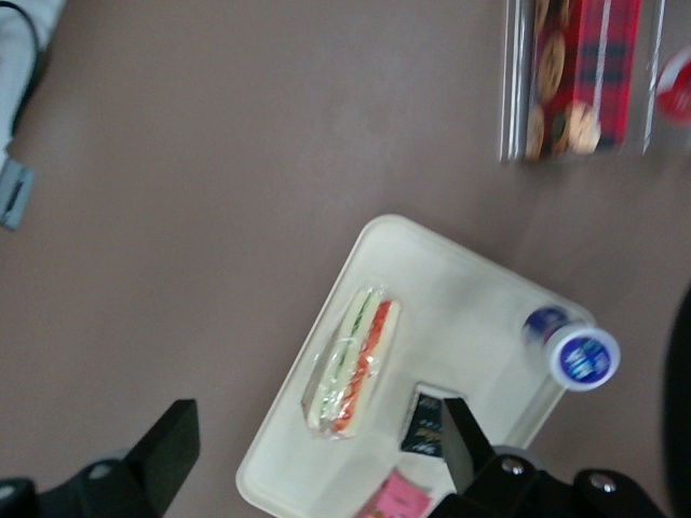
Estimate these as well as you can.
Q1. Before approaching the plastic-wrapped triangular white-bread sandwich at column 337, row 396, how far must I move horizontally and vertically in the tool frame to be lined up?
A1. left: 0.3 centimeters; down: 10.0 centimeters

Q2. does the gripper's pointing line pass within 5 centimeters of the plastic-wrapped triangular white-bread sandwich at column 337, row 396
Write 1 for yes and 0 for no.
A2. 0

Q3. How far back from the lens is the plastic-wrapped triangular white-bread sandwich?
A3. roughly 37.9 centimeters

